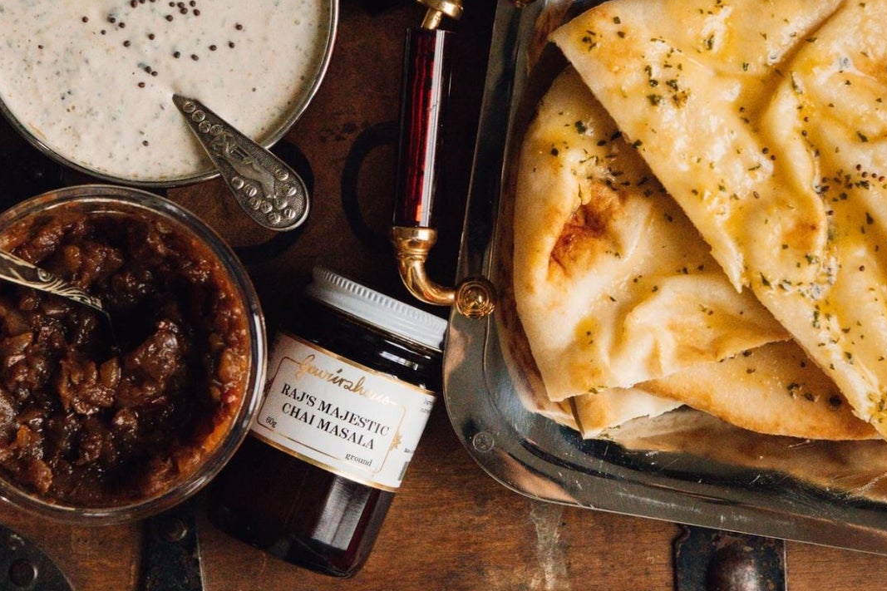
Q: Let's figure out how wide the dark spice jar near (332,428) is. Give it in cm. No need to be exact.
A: About 5cm across.
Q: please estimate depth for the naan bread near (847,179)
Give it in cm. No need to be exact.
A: 44cm.
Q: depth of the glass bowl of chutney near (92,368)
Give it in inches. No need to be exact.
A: Maybe 18in.
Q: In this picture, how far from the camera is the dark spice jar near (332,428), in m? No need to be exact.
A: The camera is 0.46m from the dark spice jar near (332,428).
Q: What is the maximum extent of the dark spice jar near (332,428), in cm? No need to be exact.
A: 9cm.
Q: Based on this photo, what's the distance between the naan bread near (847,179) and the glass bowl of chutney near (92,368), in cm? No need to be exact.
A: About 23cm apart.
